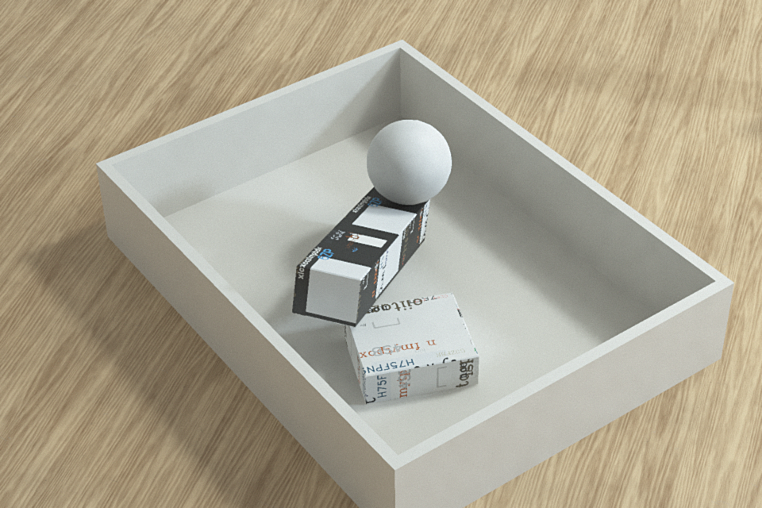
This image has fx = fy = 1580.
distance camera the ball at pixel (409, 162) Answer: The camera is separated from the ball at pixel (409, 162) by 3.9 ft.
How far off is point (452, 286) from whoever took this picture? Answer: The scene depth at point (452, 286) is 4.0 ft.
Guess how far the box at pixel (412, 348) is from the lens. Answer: The photo places the box at pixel (412, 348) at a depth of 3.7 ft.
